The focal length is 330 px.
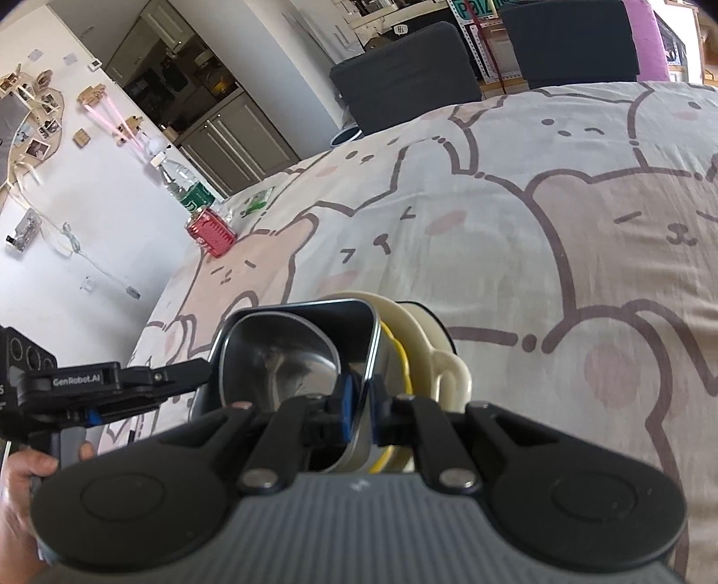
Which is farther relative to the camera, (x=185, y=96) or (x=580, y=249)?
(x=185, y=96)

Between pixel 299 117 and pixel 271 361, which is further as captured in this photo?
pixel 299 117

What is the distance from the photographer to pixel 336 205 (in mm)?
494

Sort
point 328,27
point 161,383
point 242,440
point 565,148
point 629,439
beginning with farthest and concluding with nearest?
point 328,27, point 565,148, point 161,383, point 629,439, point 242,440

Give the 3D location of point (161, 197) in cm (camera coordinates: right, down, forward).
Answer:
(-78.4, -42.6, 110.9)

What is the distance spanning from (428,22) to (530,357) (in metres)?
1.998

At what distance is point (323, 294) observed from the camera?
1.284ft

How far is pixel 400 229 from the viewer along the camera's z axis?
0.390m

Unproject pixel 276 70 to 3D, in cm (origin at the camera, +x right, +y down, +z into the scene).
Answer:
(-54.5, -153.1, 174.1)

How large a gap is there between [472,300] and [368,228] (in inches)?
7.33

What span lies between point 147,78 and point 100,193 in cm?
242.0

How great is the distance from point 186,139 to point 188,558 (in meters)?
3.136

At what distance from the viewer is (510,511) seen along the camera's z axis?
44 mm

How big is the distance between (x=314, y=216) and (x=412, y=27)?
5.766ft

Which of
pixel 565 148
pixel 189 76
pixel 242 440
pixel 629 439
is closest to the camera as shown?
pixel 242 440

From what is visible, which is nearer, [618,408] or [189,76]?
[618,408]

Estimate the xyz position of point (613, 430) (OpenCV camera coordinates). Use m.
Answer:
(0.172, 0.085, 0.166)

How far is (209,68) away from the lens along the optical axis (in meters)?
1.828

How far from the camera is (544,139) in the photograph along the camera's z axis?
35.1 cm

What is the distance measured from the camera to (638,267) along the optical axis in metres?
0.211

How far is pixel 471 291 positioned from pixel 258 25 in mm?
2178

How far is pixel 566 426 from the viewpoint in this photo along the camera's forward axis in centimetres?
18.7

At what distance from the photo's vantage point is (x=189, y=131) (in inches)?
90.37
